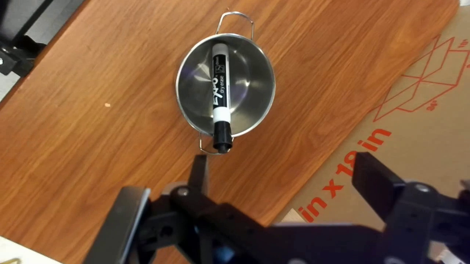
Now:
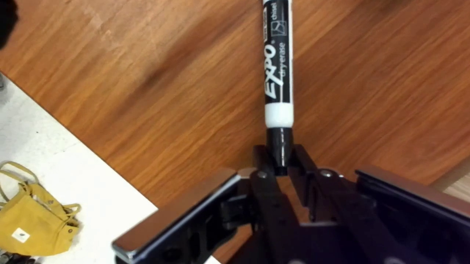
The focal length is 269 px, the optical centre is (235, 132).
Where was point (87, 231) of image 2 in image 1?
out of view
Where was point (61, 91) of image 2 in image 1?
[21, 227]
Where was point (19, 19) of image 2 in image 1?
out of view
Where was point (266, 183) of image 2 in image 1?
on the gripper
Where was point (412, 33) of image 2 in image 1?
[237, 156]
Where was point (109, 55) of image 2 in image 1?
[54, 200]
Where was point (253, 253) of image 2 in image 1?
on the gripper
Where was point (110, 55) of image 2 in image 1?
[54, 199]
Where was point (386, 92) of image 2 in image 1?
[230, 187]
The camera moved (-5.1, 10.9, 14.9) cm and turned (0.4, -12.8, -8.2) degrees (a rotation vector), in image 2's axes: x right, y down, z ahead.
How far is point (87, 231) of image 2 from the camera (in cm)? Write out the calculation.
Match in image 1: out of view, so can't triangulate
Estimated depth ~ 109.5 cm
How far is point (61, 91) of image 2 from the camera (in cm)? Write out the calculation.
Match in image 1: (21, 227)
Lens distortion: small
With the camera's turn undone = (21, 227) rotated by (-0.4, 12.8, 8.2) degrees = (96, 193)
Shift in y = 193 - 91 = 102 px
Pixels from centre = 193 - 132 = 61 px
Depth = (focal length * move down - pixels from centre * move ahead) / shift = (269 * 10.9 - 61 * 14.9) / 102 = (2932.1 - 908.9) / 102 = 2023.2 / 102 = 19.8 cm
